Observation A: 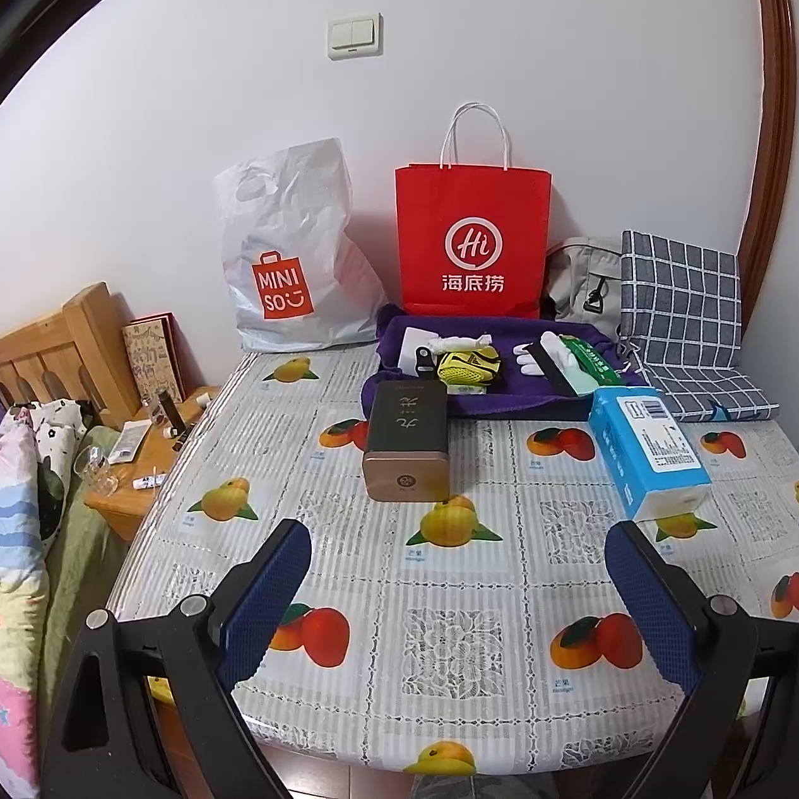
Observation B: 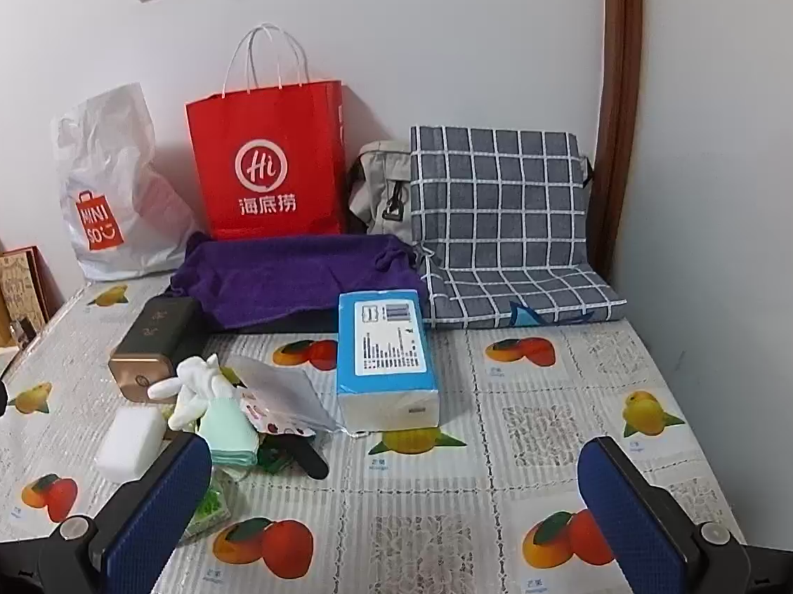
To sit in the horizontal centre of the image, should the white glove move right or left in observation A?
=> left
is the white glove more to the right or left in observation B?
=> left
